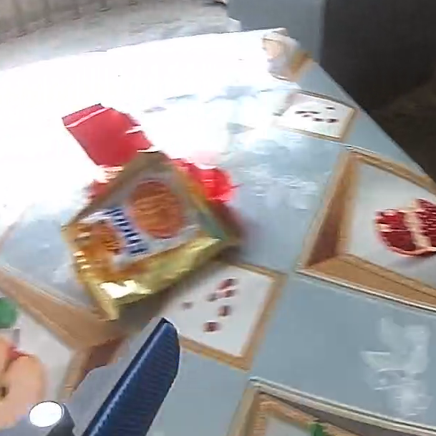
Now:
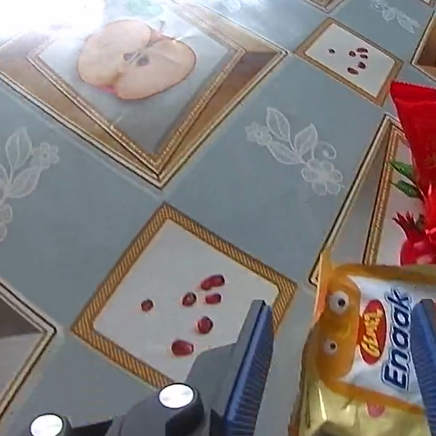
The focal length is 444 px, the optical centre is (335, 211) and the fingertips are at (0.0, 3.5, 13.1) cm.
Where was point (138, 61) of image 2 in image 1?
[0, 391]
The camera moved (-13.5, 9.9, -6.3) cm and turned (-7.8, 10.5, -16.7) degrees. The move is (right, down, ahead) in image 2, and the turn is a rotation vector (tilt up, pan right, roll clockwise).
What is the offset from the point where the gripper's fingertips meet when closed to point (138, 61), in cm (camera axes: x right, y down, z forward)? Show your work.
Same point in image 1: (0, 391)
Lens distortion: too large to triangulate
Estimated depth ≈ 21.5 cm
Right of the camera ≈ -10.8 cm
Down from the camera ≈ -8.2 cm
Offset = (right, down, depth) - fingertips = (-10.8, -8.2, 21.5) - (0.0, 3.5, 13.1) = (-10.8, -11.7, 8.4) cm
If I closed now, would that point be between the fingertips? no
